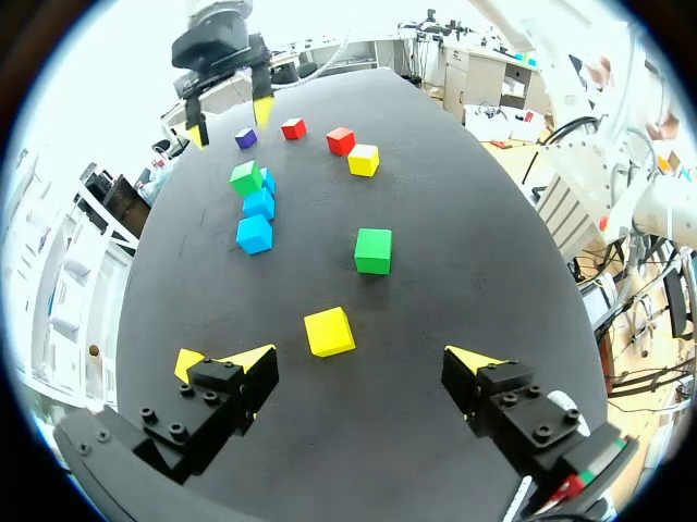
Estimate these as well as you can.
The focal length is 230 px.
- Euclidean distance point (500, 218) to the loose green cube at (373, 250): 0.164 meters
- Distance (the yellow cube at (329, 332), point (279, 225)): 0.155 meters
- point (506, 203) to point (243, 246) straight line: 0.317 meters
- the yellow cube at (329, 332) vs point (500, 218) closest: the yellow cube at (329, 332)
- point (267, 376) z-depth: 0.087 meters
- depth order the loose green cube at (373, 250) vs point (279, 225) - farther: point (279, 225)
